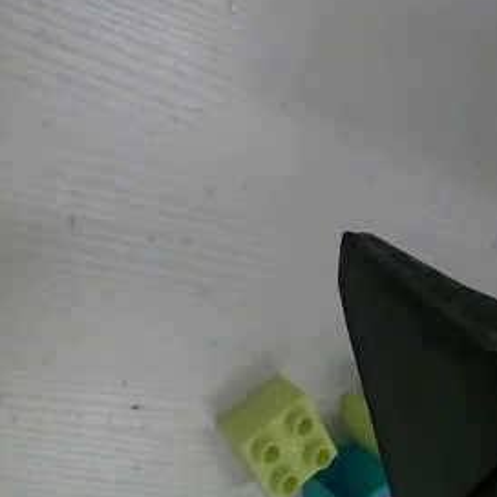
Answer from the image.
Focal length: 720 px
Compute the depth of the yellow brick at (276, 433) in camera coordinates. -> 0.261 m
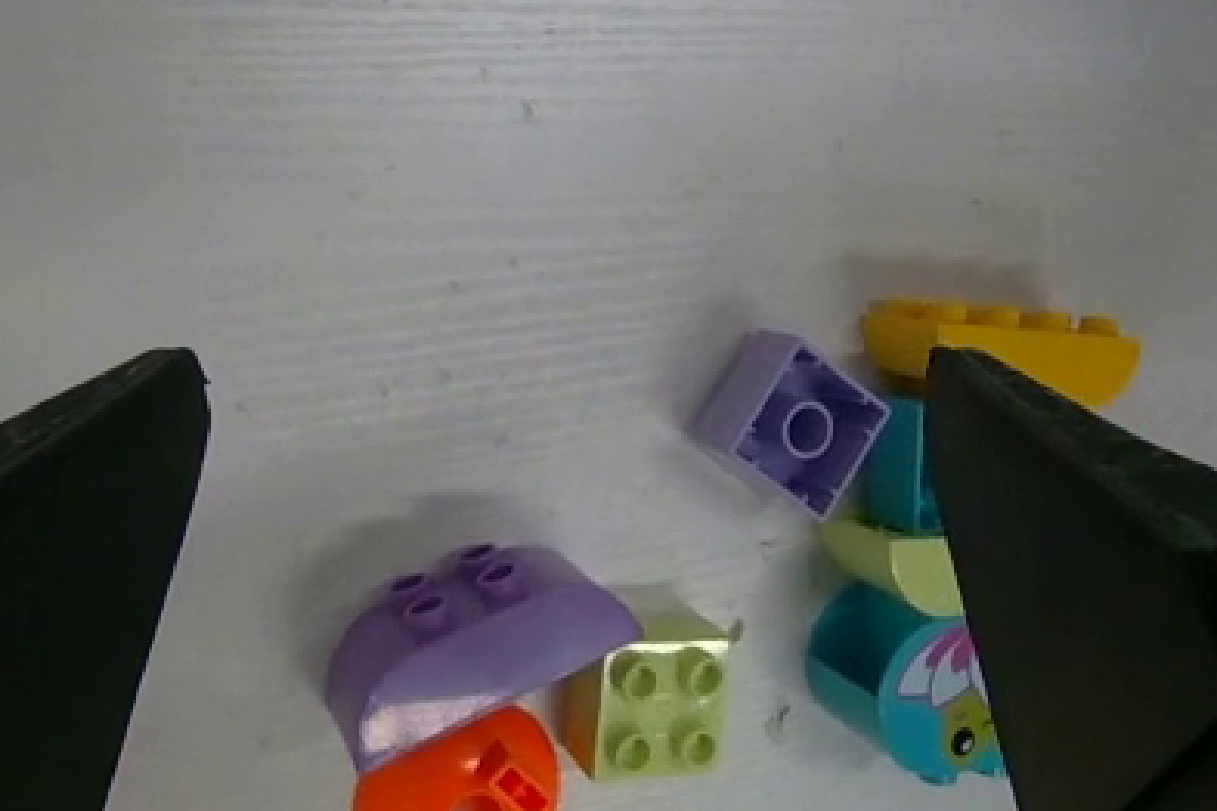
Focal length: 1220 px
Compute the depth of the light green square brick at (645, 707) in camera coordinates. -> 0.269 m
